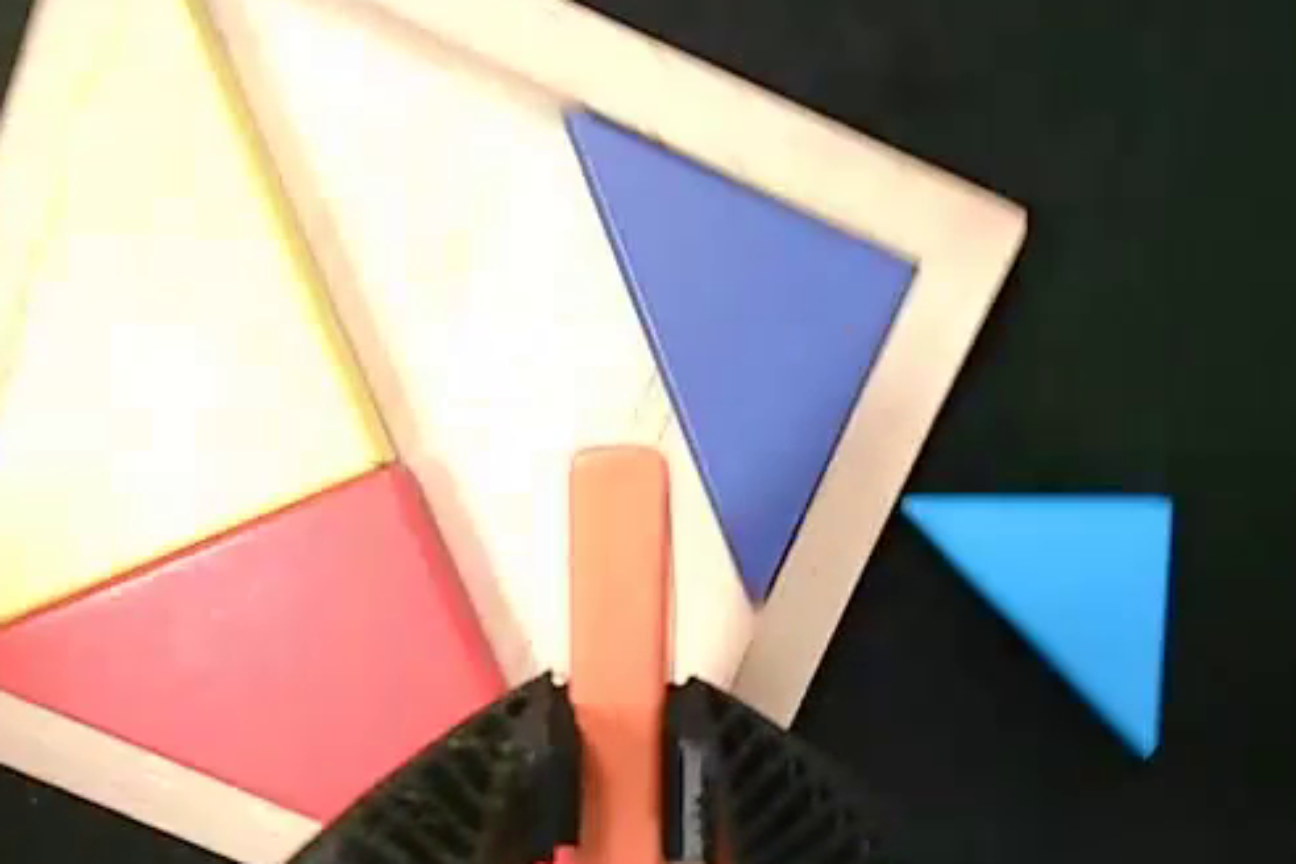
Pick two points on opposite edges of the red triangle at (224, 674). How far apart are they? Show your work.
Real span ~ 3.7 cm
Edges: (175, 555), (277, 803)
Apparent span = sqrt((277 - 175)**2 + (803 - 555)**2) = 268 px
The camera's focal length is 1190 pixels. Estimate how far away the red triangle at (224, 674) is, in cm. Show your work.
Depth = focal length * real span / apparent span = 1190 * 3.7 / 268 = 16.4 cm
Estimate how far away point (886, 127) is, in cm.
15.5
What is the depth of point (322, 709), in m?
0.164
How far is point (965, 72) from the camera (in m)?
0.153
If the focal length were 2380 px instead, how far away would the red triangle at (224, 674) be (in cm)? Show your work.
Depth = focal length * real span / apparent span = 2380 * 3.7 / 268 = 32.9 cm
